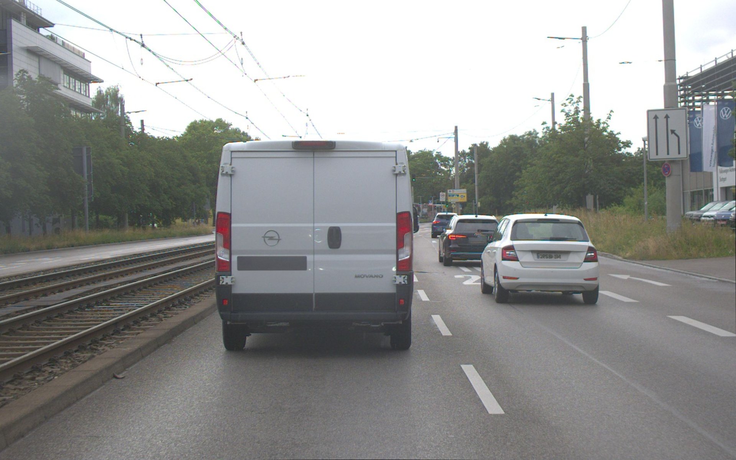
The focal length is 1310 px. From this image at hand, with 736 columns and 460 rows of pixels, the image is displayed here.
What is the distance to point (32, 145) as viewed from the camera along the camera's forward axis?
241 ft

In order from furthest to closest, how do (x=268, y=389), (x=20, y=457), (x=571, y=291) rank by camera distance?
(x=571, y=291) → (x=268, y=389) → (x=20, y=457)

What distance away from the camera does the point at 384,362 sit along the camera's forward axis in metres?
13.0

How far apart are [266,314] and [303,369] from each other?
25.2 inches

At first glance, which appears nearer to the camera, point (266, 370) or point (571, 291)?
point (266, 370)

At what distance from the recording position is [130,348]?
13.2 meters

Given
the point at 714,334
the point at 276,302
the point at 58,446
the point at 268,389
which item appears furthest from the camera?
the point at 714,334

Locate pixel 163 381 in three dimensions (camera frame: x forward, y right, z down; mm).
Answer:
(11675, -1797, 1376)

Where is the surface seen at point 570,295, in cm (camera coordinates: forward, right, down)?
(2008, 313, 106)

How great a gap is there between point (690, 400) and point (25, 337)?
9048mm

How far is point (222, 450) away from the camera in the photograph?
8.30 meters

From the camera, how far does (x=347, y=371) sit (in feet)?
41.0

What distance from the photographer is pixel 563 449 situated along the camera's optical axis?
27.5 feet

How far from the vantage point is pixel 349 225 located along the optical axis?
12606 millimetres

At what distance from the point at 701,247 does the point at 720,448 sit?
102ft

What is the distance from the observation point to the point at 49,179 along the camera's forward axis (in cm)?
7577

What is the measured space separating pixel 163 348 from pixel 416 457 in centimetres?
634

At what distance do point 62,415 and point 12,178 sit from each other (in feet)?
196

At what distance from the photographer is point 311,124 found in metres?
12.6

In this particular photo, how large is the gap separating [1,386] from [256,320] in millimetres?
2496

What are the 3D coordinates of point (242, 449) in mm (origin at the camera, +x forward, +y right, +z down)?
(8368, -784, 1420)

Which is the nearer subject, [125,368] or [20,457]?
[20,457]

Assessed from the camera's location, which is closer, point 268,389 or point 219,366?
point 268,389
